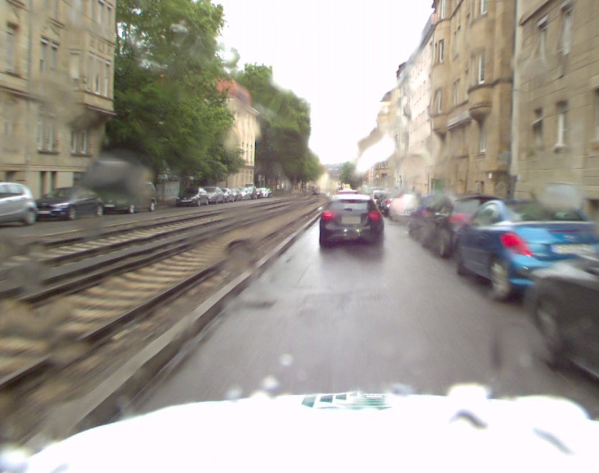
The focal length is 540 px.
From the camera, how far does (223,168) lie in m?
59.5

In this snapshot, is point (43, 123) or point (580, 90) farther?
point (43, 123)

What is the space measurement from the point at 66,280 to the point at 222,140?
4600cm

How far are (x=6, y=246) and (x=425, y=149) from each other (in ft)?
132

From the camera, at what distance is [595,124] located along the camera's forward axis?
1439cm

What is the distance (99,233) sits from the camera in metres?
15.7

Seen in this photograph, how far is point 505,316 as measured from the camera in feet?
22.8

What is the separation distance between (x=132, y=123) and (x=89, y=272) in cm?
3268

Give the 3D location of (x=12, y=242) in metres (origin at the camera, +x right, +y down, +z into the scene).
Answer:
(-6.53, 0.08, 13.14)

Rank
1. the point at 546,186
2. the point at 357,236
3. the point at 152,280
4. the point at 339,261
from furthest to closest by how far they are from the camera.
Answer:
the point at 546,186 > the point at 357,236 > the point at 339,261 > the point at 152,280

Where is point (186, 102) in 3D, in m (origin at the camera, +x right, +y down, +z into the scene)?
(-7.63, -9.24, 37.72)

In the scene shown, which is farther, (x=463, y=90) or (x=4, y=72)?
(x=463, y=90)

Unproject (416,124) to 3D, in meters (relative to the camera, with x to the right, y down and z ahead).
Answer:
(12.21, -11.41, 54.44)

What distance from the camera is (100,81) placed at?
111 ft

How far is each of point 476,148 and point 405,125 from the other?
1544 inches

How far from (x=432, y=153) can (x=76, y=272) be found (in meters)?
38.8

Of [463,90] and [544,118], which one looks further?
[463,90]

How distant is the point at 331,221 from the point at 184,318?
8.22 meters

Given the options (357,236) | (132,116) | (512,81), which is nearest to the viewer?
(357,236)

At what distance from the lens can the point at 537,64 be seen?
18.9 meters

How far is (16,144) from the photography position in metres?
27.5

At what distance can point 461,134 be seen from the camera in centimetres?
3192

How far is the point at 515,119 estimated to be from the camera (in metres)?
23.7
